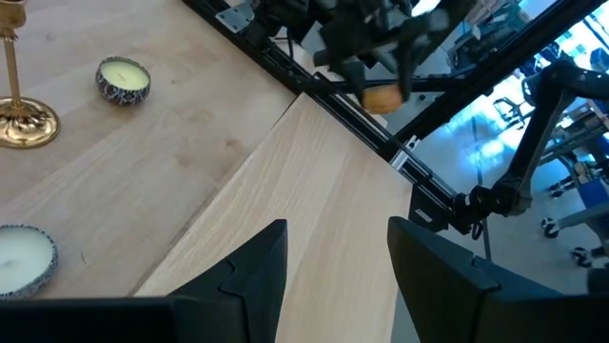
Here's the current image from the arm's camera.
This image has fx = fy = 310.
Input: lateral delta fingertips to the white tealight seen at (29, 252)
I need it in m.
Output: left: 0.243
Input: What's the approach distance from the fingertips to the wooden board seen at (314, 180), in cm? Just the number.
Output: 20.6
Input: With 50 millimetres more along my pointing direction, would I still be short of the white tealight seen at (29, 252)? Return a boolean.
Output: true
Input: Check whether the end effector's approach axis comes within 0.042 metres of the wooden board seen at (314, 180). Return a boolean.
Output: false
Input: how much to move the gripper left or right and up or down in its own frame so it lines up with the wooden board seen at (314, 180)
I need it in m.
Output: left: 0.003 / down: 0.061
